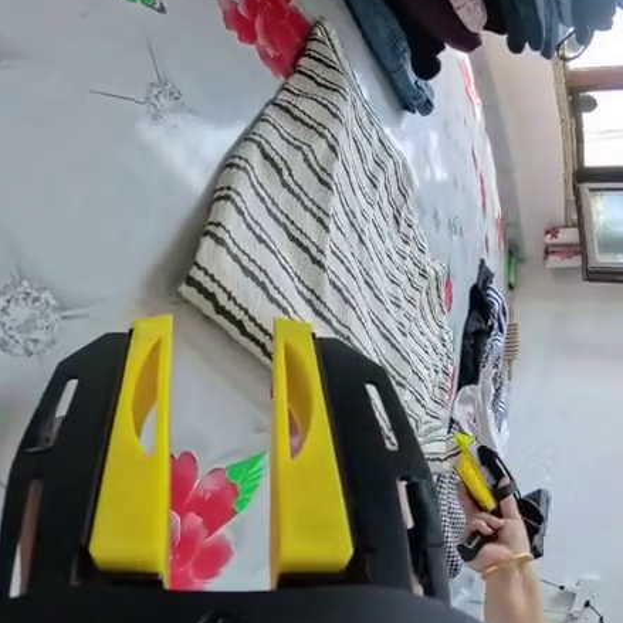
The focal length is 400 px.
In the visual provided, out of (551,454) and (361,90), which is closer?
(361,90)

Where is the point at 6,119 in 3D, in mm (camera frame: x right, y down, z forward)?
(-119, -80, 119)

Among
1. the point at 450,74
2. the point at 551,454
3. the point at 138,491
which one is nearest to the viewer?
the point at 138,491

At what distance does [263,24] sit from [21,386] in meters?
0.30

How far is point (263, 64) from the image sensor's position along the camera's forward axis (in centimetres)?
26.4

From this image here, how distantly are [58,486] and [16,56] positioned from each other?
6.80 inches

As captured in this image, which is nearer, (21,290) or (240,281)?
(21,290)

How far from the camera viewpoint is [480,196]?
3.823 ft

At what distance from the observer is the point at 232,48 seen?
23.6 centimetres

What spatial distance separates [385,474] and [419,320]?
1.626 feet

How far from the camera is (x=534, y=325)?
1.92 m

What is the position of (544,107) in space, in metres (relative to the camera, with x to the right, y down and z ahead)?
(0.988, -0.817, 1.403)

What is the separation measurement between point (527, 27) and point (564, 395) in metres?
1.76

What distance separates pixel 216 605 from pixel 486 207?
55.99 inches

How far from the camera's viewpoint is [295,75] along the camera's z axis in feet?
0.96

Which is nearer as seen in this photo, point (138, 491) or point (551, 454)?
point (138, 491)

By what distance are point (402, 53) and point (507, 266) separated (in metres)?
1.77

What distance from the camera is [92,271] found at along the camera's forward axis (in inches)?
6.25

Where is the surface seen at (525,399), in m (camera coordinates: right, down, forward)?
(1.049, 0.407, 1.793)

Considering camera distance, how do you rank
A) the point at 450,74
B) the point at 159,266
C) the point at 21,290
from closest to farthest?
1. the point at 21,290
2. the point at 159,266
3. the point at 450,74

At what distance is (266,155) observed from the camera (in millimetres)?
252

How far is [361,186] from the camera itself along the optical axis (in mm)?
393

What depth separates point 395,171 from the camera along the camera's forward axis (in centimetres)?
47.1
